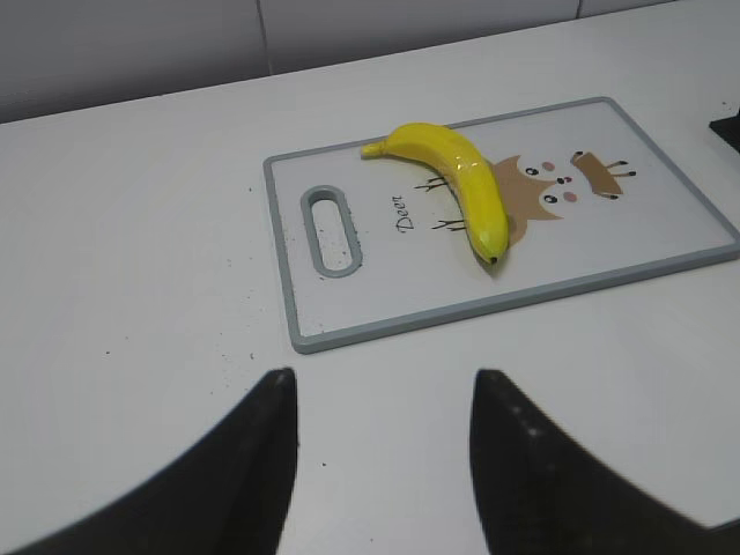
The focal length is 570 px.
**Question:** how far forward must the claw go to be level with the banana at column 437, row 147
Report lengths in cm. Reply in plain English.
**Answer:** The along-axis distance from the fingertips to the banana at column 437, row 147 works out to 39.5 cm.

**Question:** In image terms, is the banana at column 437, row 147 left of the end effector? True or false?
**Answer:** False

